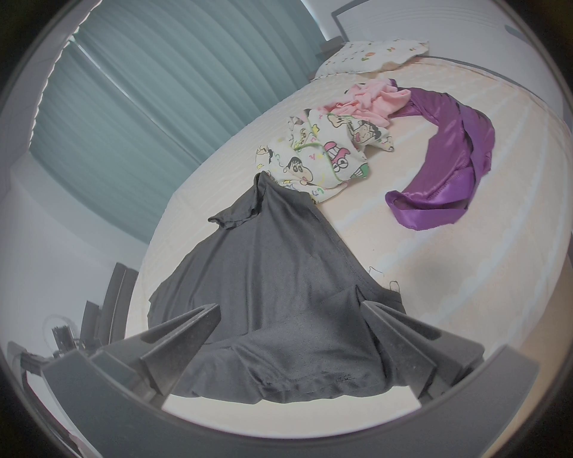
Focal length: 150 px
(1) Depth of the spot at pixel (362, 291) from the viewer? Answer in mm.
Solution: 144 millimeters
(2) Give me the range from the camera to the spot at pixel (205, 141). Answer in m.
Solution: 1.272 meters
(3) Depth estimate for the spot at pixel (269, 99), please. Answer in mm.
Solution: 1150 millimeters
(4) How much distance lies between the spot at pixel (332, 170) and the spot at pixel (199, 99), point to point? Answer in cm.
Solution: 154.6 centimeters
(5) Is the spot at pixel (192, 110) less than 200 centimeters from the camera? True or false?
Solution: True
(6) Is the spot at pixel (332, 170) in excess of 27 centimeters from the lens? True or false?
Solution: False
